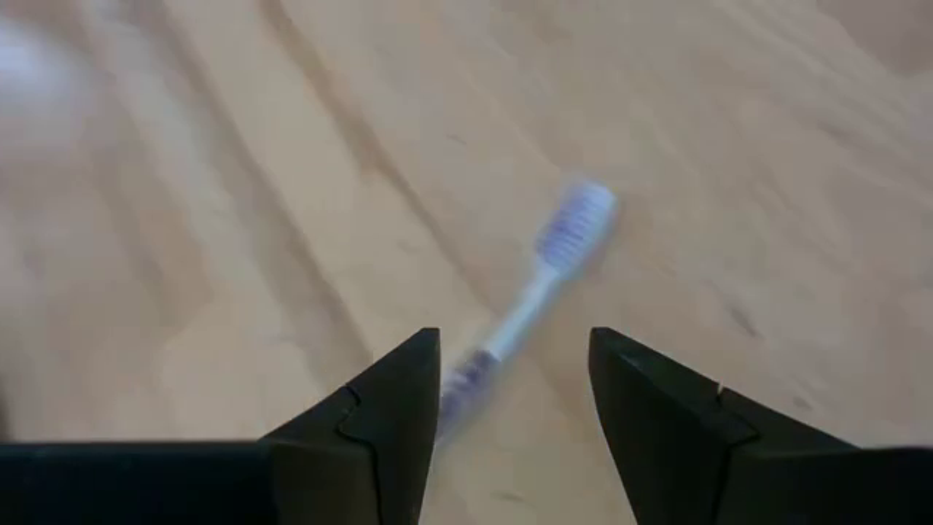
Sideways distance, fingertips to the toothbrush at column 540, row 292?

14 mm right

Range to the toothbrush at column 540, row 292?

166 mm

